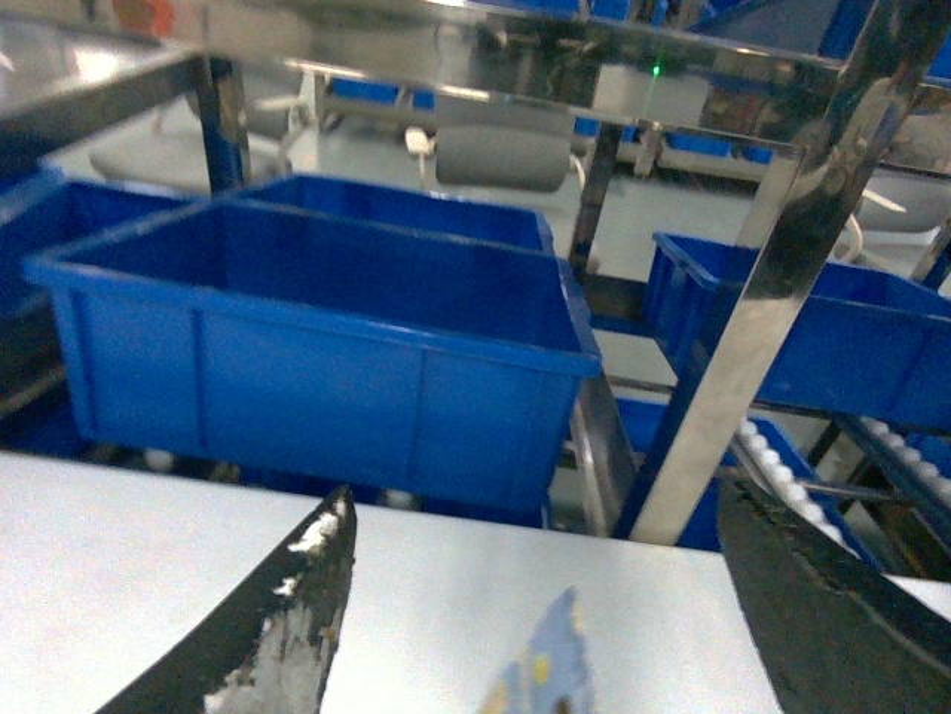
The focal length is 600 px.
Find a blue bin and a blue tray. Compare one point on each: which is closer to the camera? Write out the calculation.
Blue bin: at (286, 341), depth ~ 48.7 cm
Blue tray: at (318, 194), depth ~ 108.9 cm
Depths: 48.7 < 108.9
Answer: blue bin
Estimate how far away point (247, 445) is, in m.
0.531
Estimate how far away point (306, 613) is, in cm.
7.8
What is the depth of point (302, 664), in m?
0.077
